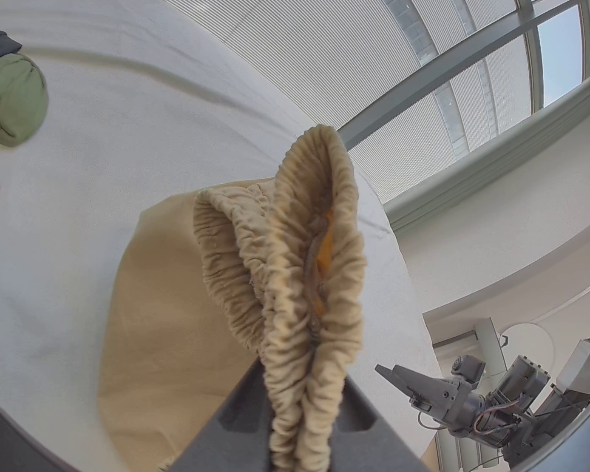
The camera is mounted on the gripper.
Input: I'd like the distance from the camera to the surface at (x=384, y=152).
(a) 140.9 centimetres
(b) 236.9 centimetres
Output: a
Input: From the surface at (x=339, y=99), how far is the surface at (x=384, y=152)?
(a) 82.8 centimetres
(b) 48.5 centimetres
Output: b
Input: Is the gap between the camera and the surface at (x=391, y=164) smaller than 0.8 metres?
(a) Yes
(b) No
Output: b
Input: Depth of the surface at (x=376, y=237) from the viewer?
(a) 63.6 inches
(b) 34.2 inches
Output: b
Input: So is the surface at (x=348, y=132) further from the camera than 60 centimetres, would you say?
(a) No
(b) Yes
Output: b
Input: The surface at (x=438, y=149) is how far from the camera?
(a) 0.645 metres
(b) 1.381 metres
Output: b
